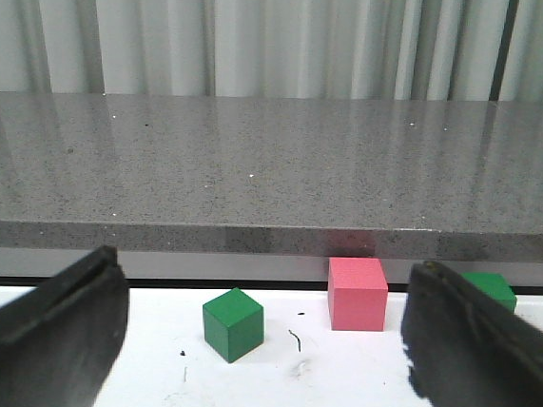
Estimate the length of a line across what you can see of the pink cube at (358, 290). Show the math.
Real size ≈ 8.2 cm
Endpoints: (358, 258), (358, 330)
Size in pixels = 330 - 258 = 72 px
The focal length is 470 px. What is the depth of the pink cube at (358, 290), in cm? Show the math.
Distance from the camera = focal length * real size / size in pixels = 470 * 8.2 / 72 = 53.5 cm
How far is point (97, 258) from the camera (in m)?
0.094
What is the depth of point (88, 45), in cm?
115.8
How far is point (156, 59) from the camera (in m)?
1.144
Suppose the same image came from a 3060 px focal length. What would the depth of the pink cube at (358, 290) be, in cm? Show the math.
Distance from the camera = focal length * real size / size in pixels = 3060 * 8.2 / 72 = 348.5 cm
